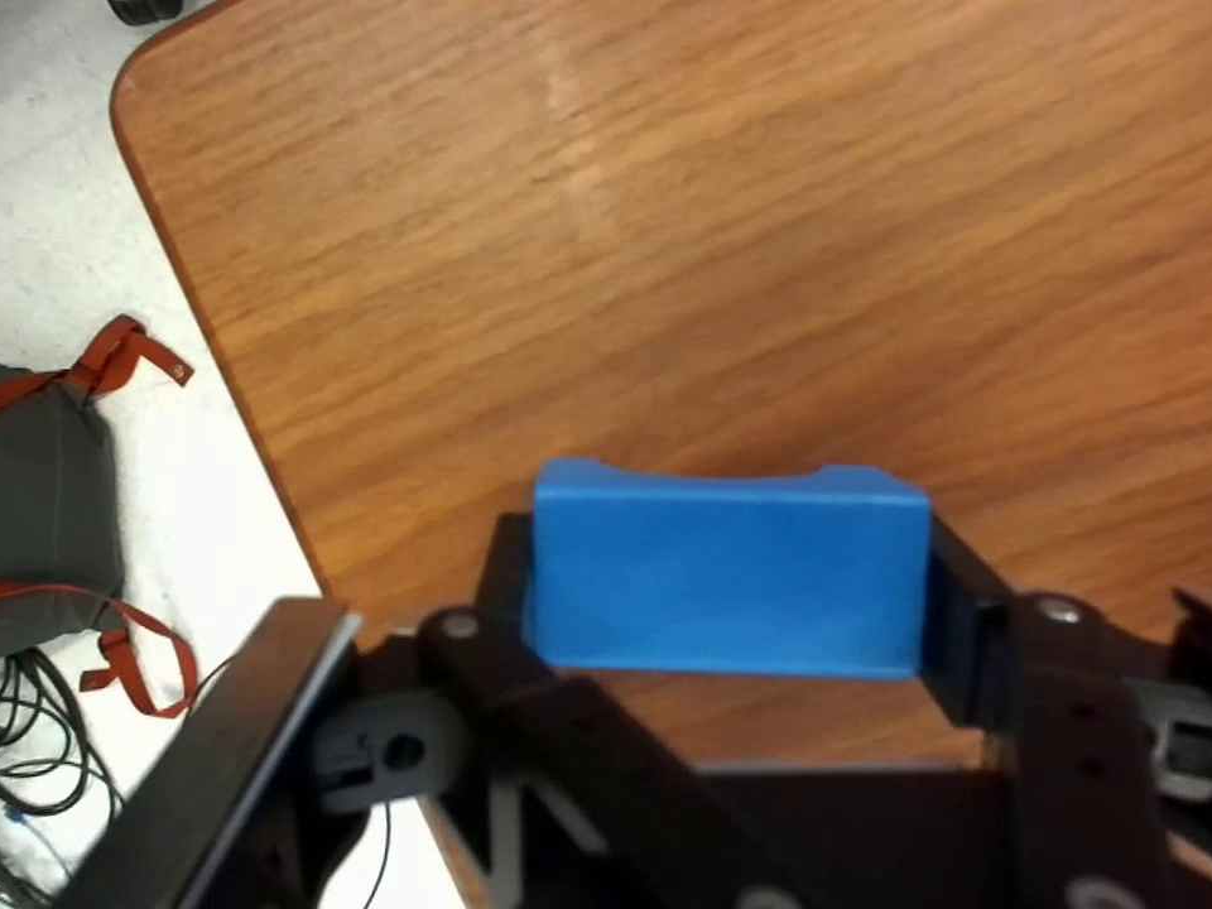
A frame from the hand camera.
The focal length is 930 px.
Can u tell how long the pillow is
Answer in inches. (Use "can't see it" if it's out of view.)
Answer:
can't see it
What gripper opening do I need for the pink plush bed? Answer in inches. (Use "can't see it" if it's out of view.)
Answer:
can't see it
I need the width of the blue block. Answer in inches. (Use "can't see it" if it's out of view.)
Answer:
1.2 inches
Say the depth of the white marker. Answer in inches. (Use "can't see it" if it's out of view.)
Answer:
can't see it
